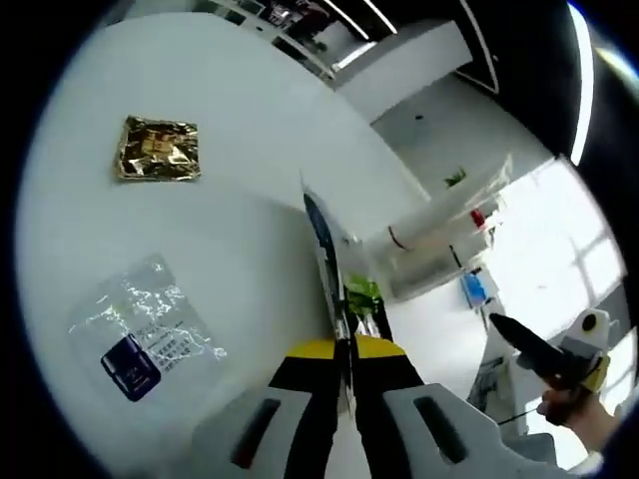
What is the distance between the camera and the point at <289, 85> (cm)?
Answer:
34.2 cm.
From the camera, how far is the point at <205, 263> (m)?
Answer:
0.091 m.
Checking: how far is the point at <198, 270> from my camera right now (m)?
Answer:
0.086 m.
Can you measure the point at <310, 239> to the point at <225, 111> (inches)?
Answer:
6.1 in.
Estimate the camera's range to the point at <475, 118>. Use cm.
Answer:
202.6 cm.
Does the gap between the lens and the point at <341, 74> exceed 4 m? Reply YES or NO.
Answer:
NO.
